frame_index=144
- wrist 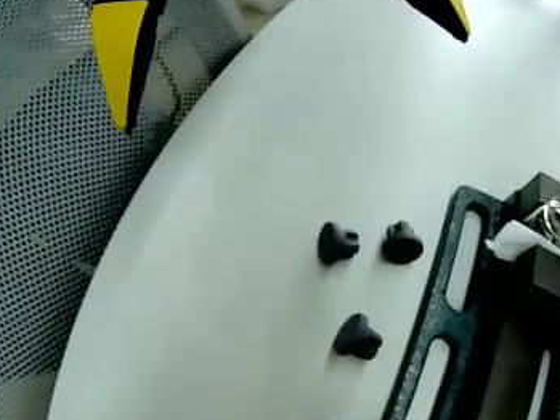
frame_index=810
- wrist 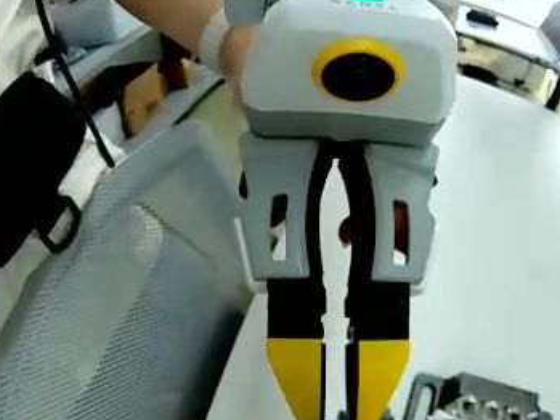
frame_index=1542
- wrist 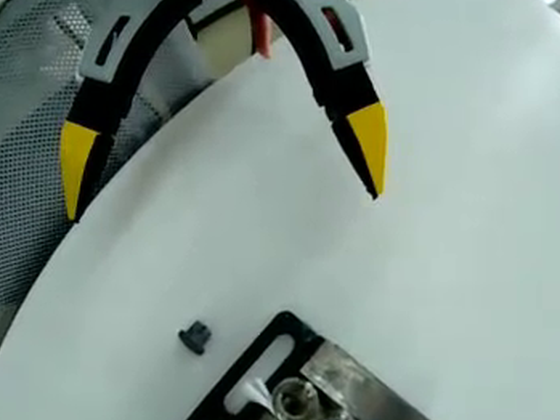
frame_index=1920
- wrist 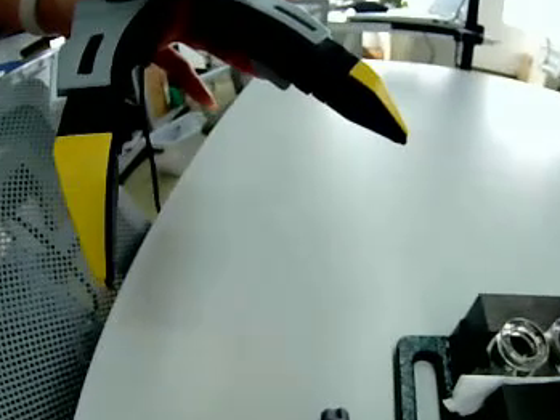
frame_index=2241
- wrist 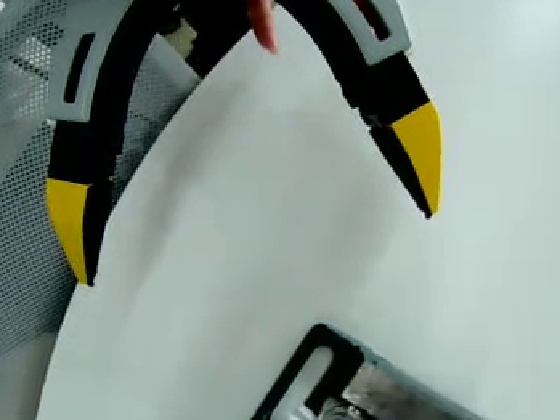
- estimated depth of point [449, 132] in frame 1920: 13.7 inches
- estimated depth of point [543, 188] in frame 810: 16.5 inches
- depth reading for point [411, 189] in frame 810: 5.3 inches
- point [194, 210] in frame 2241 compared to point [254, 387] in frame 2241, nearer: point [254, 387] in frame 2241
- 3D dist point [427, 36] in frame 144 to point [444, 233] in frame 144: 7.7 inches
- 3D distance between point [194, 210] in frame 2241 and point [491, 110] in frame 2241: 8.7 inches
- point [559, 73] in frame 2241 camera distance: 8.4 inches
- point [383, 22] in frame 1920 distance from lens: 27.5 inches
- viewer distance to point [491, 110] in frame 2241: 8.2 inches
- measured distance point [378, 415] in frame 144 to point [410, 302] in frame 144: 2.1 inches
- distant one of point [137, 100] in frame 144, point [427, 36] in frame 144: point [427, 36] in frame 144
